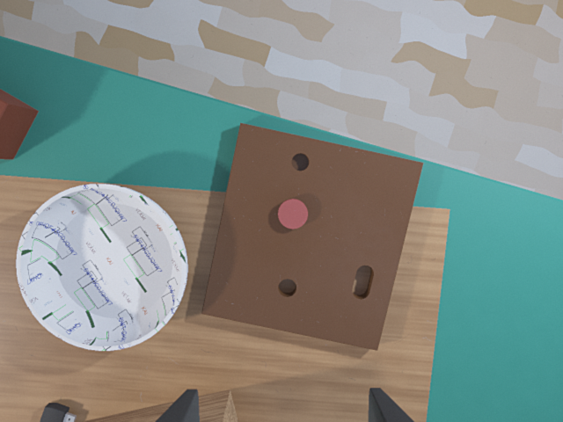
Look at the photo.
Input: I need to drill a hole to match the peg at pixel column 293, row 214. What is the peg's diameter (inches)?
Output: 1.0
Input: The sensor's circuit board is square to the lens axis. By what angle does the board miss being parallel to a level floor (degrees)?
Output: 5
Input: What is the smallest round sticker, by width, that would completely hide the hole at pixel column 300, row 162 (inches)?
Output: 0.6
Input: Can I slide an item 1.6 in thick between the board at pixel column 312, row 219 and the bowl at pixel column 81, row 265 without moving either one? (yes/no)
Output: no
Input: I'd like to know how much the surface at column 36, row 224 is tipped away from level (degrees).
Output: 80
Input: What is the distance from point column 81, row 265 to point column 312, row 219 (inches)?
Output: 7.9
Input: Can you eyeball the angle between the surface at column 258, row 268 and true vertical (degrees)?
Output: 90
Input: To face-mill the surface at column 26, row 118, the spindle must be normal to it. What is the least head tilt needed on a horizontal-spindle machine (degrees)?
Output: 0
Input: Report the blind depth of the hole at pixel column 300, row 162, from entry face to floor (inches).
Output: 0.3
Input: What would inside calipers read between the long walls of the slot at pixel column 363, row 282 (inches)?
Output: 0.6
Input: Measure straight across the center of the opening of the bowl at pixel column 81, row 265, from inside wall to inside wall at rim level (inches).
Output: 5.0
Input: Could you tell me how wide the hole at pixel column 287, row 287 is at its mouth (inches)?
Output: 0.6
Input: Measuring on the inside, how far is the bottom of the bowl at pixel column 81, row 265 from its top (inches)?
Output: 1.1
